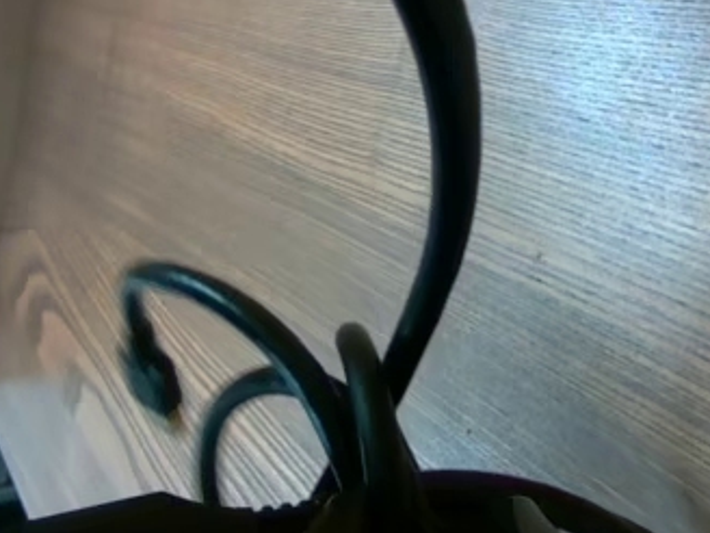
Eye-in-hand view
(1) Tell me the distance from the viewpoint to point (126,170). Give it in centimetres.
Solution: 54.1
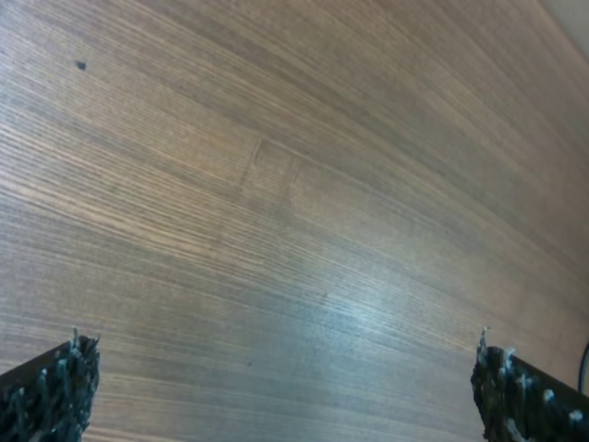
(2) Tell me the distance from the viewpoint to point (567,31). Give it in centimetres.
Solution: 45.8
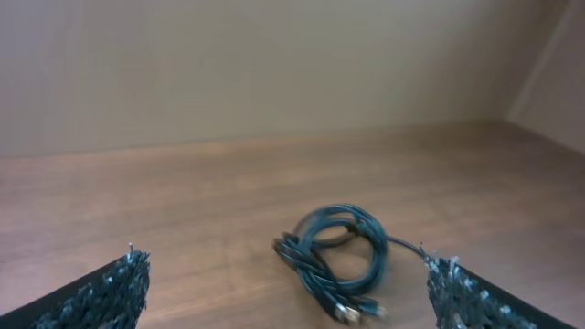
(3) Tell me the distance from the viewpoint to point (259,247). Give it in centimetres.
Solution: 40.5
